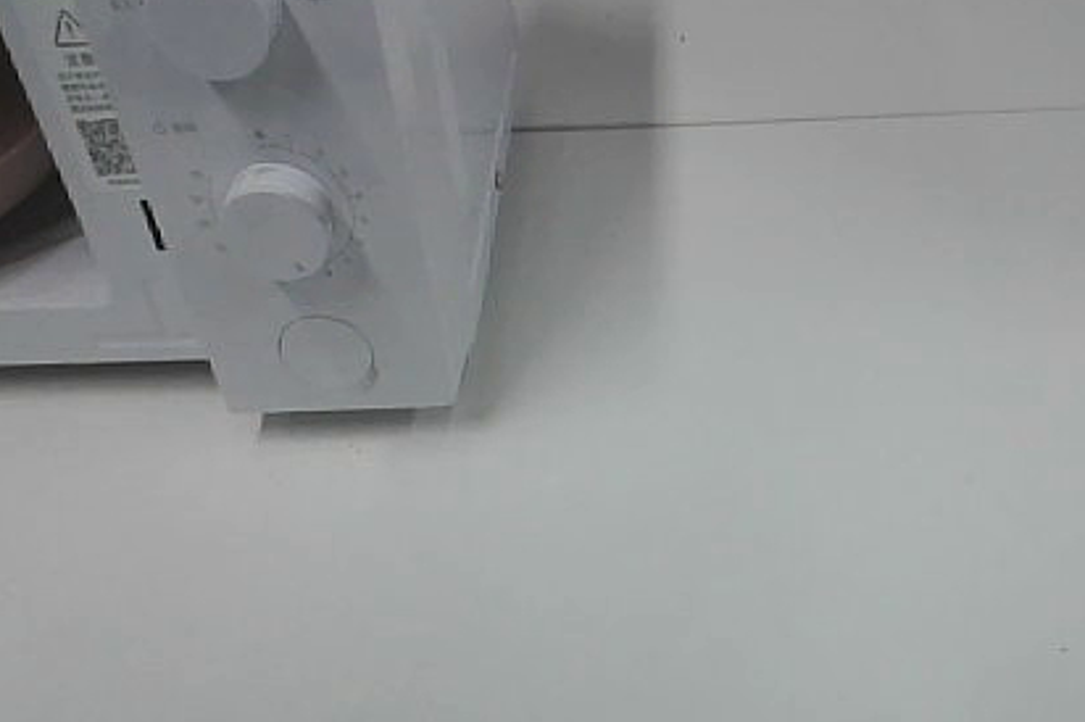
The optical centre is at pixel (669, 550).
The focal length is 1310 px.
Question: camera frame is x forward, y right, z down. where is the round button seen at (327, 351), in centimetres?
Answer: (49.3, -12.7, -7.3)

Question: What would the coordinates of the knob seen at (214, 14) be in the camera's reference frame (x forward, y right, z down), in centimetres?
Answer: (38.2, -13.1, -15.3)

